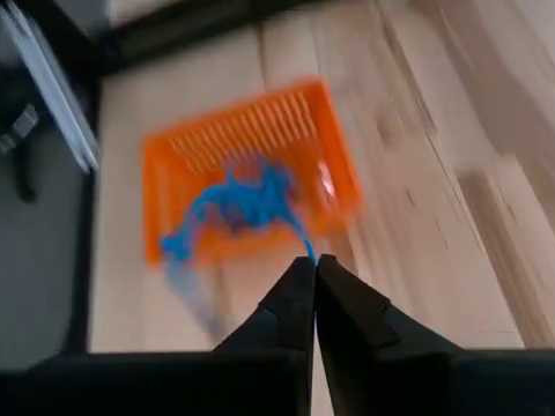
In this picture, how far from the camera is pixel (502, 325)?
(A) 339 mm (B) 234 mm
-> (B)
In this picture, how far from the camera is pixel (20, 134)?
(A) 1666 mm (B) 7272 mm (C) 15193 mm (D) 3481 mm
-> (A)
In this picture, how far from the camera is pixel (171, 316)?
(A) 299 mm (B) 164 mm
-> (A)
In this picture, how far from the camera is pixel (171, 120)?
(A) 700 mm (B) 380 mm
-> (B)
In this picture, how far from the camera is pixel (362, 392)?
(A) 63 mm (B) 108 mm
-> (A)
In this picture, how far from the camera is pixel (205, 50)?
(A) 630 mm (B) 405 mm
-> (B)
